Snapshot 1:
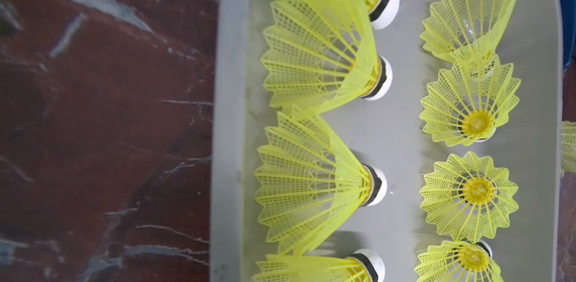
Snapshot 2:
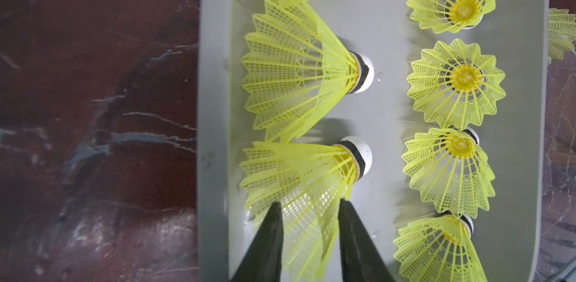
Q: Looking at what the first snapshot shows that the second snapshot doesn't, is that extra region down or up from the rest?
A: up
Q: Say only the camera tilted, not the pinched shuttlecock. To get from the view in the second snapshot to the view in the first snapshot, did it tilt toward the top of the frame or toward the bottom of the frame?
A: toward the top of the frame
